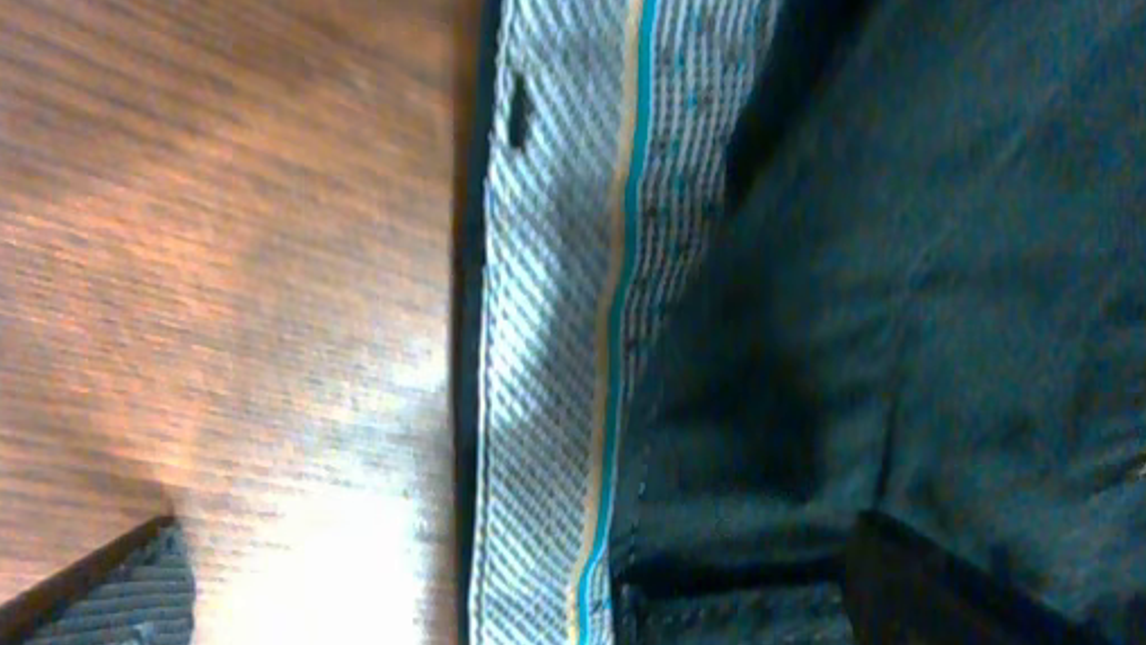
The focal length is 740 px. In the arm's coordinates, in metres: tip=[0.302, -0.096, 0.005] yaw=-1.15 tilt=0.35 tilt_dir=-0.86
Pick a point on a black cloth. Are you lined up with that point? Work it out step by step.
Black cloth: at (950, 226)
Going straight down, the gripper lands at: (490, 501)
Gap right in the image ≈ 0.081 m
Gap up in the image ≈ 0.034 m
Image right, in the arm's axes = (cos(yaw), sin(yaw)) = (cos(-1.15), sin(-1.15)) = (0.408, -0.913)
Image up, in the arm's axes = (-sin(yaw), cos(yaw)) = (0.913, 0.408)
Move = gap right * image right + gap up * image up = 0.081 * (0.408, -0.913) + 0.034 * (0.913, 0.408) = (0.064, -0.060) m
New position = tip + move = (0.302, -0.096) + (0.064, -0.060) = (0.366, -0.156) m
Length of the move = sqrt(0.064^2 + (-0.060)^2) = 0.088 m
Lined up (within 0.02 m)? 0.088 >= 0.02, so no
